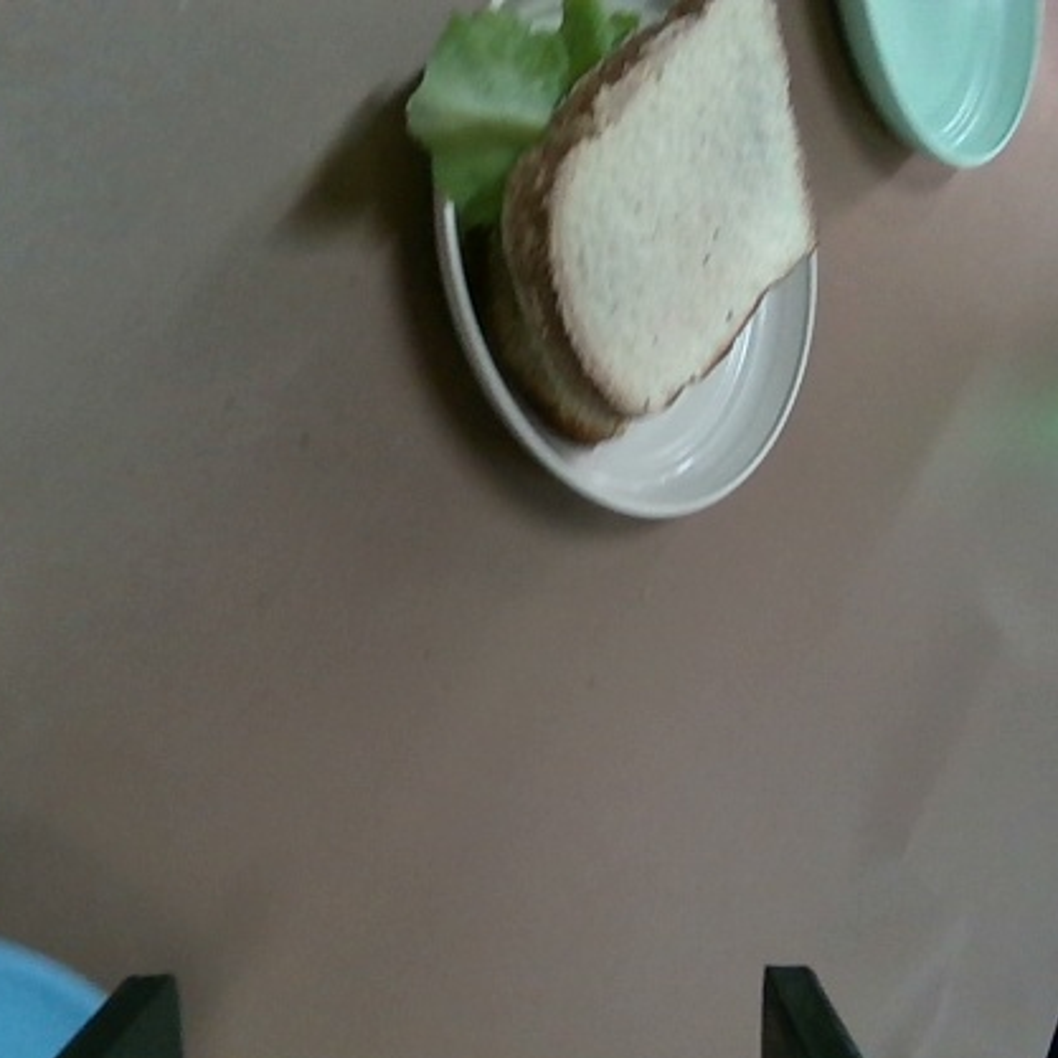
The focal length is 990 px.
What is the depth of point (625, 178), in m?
0.297
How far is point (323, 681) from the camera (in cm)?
31.0
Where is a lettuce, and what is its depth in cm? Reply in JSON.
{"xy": [501, 74], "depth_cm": 28.3}
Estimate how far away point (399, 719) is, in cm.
33.1
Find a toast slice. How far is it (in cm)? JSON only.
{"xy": [653, 216], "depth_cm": 31.1}
